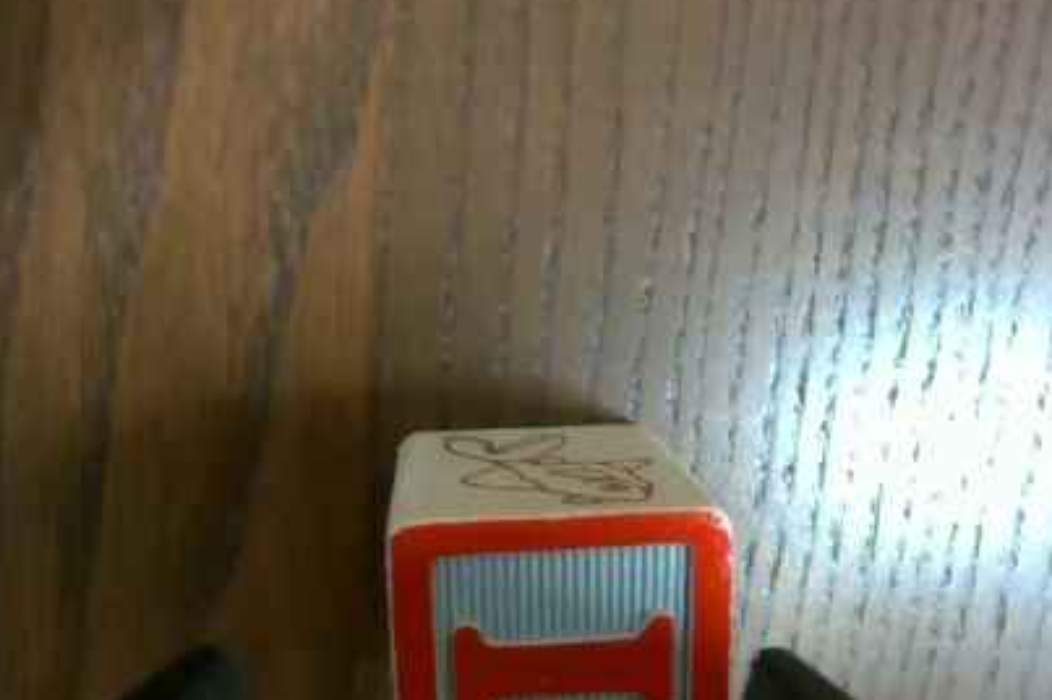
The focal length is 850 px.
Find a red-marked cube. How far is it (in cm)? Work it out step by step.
Location: (562, 536)
Edges: (392, 632), (731, 617)
Span in pixels = √((731 − 392)² + (632 − 617)²) = 339 px
Real span ≈ 3.1 cm
Distance from the camera = focal length × real span ÷ span in pixels = 850 × 3.1 ÷ 339 = 7.8 cm
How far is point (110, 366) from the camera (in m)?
0.097
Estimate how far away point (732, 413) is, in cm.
10.0
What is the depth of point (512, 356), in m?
0.098
